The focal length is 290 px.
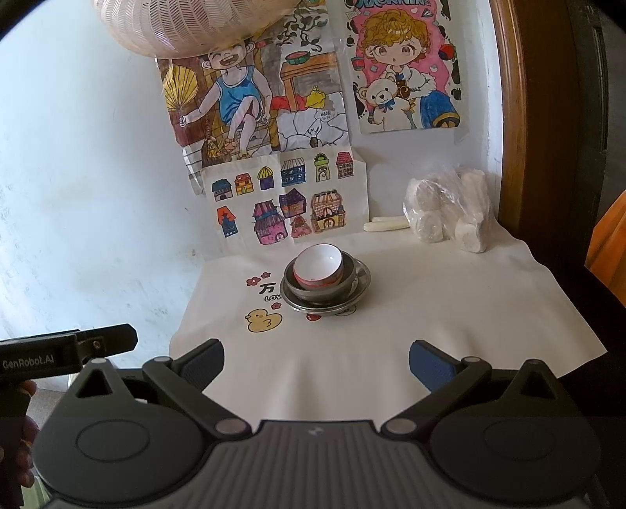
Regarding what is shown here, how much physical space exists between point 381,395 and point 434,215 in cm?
40.3

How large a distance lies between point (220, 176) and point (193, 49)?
30.1 cm

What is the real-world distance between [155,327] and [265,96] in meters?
0.78

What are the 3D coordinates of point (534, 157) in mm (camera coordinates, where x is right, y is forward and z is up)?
(482, 469, 253)

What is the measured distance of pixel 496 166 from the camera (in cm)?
58.9

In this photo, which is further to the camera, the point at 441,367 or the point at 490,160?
the point at 490,160

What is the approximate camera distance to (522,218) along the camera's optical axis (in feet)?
1.82

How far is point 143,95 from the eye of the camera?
0.47 metres

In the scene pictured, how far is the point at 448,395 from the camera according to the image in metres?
0.07

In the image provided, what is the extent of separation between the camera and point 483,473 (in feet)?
0.12

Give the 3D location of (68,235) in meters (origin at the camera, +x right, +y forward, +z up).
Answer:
(-0.749, 0.629, 0.110)

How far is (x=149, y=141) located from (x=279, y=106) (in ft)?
1.01

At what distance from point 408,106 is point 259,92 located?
12.74 inches

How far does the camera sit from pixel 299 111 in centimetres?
54.2

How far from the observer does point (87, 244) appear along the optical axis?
2.156ft

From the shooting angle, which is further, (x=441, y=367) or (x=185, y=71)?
(x=185, y=71)

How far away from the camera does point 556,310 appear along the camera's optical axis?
1.245ft

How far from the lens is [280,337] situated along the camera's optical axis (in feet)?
1.55

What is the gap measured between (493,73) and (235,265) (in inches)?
30.93

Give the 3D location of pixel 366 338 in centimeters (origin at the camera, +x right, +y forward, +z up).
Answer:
(7.7, 43.9, -10.4)

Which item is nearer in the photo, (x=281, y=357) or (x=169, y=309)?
(x=281, y=357)

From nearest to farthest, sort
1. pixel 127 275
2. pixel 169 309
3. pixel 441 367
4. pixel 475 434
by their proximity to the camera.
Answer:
pixel 475 434, pixel 441 367, pixel 127 275, pixel 169 309

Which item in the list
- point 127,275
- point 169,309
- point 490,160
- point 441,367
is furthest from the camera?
point 169,309
